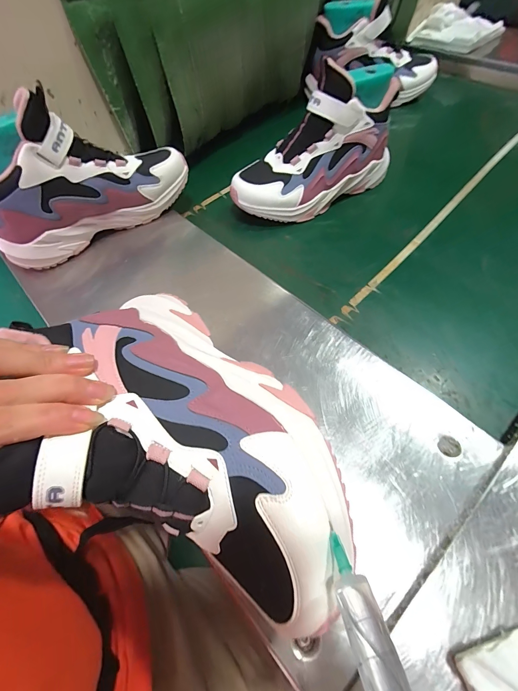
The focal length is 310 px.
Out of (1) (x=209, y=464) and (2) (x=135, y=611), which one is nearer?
(1) (x=209, y=464)

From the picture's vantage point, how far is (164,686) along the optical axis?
29.2 centimetres

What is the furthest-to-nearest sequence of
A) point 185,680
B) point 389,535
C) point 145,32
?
point 145,32
point 185,680
point 389,535

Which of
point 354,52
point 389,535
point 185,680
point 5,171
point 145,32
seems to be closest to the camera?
point 389,535

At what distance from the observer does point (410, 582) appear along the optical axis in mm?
222

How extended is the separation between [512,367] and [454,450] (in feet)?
0.509

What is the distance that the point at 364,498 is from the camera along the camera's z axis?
0.837 ft

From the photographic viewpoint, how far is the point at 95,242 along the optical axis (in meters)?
0.455

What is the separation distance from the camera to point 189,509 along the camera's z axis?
0.602 ft

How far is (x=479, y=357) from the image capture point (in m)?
0.355

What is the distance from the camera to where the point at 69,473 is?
0.540ft

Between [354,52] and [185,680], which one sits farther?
[354,52]

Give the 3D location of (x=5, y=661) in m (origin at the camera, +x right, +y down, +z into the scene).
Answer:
(-0.140, 0.174, 0.173)

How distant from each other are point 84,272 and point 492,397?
0.543 meters

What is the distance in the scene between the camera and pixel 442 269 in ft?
1.397

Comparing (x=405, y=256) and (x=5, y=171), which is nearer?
(x=5, y=171)

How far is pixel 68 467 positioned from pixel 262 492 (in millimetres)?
104

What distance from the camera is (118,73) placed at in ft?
1.402

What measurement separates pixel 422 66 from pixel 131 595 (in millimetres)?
1002

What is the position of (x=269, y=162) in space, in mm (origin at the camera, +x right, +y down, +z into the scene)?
(16, -278, 476)

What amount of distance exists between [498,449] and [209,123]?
0.629 meters

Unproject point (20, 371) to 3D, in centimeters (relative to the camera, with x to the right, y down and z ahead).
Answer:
(-13.3, 1.5, 17.4)

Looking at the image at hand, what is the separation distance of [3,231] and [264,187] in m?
0.345
